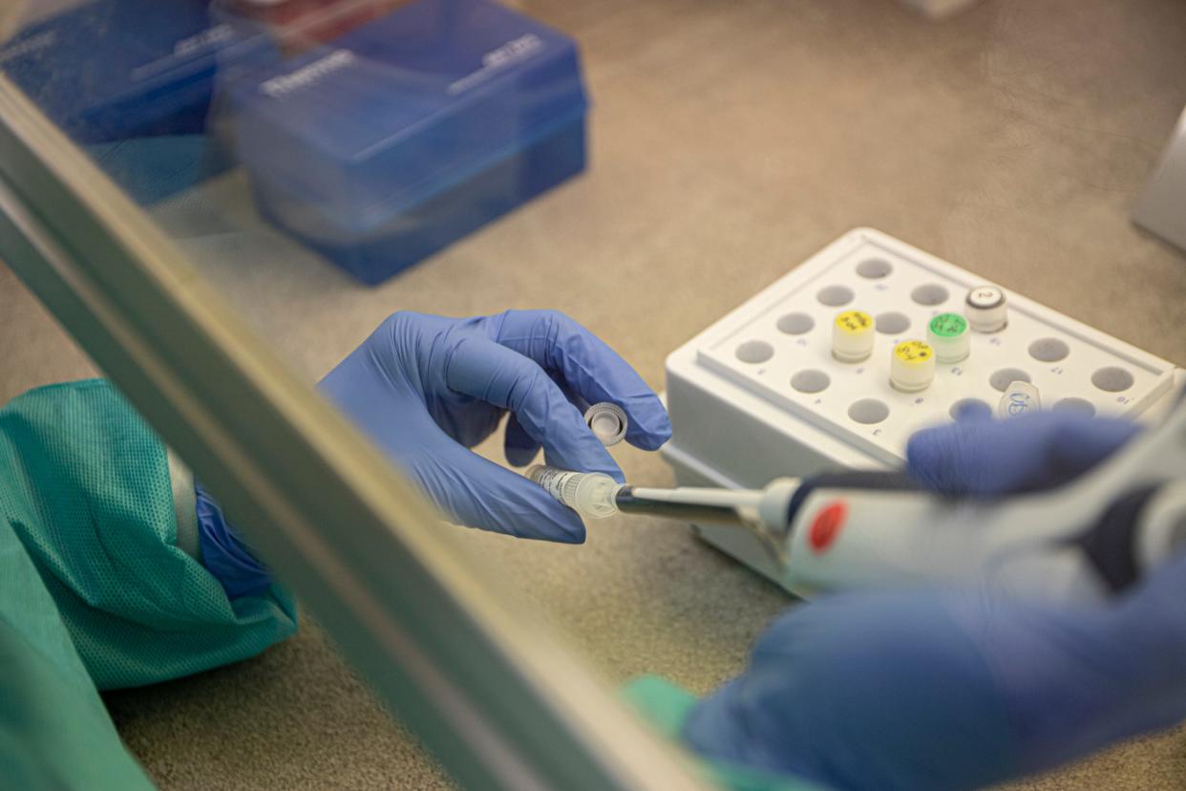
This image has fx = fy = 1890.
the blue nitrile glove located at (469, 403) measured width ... 9 cm.
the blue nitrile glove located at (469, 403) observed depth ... 77 cm.
